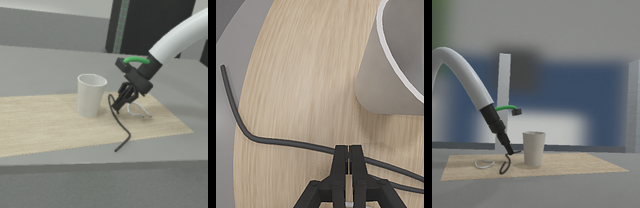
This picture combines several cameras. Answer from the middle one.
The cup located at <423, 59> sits 4.9 inches from the camera.
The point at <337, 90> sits 7.0 inches from the camera.
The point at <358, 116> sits 6.8 inches from the camera.
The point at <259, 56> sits 7.3 inches from the camera.
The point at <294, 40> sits 7.4 inches from the camera.
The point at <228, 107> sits 6.9 inches from the camera.
